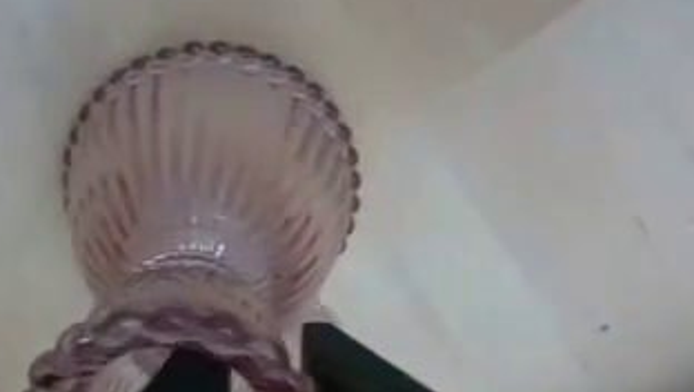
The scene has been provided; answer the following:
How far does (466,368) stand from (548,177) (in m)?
0.054

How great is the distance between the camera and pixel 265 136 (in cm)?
14.4

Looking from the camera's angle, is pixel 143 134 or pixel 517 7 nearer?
pixel 143 134

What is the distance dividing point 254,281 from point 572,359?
0.364 ft

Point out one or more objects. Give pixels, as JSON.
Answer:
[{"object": "pink glass holder", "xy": [212, 208]}]

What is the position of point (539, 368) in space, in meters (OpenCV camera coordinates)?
(0.049, 0.045, 0.198)

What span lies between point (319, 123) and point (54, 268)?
0.076 meters

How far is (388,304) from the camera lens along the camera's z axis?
18.6 cm

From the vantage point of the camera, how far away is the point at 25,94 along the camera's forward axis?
6.11 inches

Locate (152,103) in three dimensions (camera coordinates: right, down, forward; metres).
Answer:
(-0.040, -0.019, 0.145)

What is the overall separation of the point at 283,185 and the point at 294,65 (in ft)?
0.109

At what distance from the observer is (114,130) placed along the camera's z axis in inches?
5.71

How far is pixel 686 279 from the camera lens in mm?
193

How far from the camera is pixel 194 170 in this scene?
0.439ft

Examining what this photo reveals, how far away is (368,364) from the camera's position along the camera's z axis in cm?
9.1

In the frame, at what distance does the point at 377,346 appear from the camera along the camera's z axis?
191 millimetres

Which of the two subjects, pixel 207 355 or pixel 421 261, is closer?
pixel 207 355
